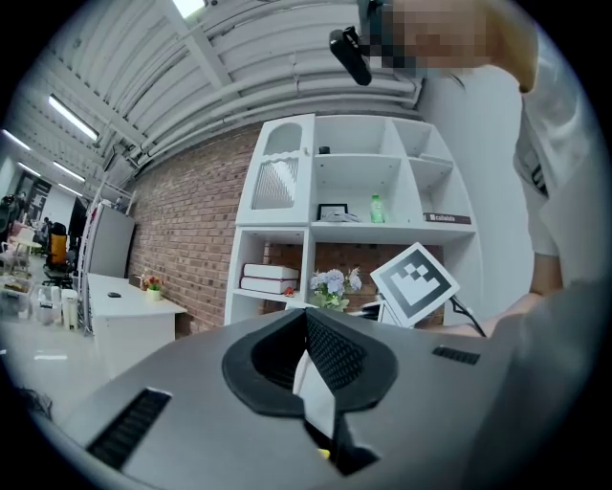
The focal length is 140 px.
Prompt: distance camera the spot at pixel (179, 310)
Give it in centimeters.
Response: 75.5 centimeters

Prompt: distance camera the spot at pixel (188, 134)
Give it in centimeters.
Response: 123.3 centimeters

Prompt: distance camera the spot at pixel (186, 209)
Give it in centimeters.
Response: 109.1 centimeters

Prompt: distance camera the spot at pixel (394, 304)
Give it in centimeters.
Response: 11.3 centimeters

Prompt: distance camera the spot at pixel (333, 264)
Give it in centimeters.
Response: 74.9 centimeters

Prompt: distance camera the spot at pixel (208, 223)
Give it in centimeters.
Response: 99.0 centimeters

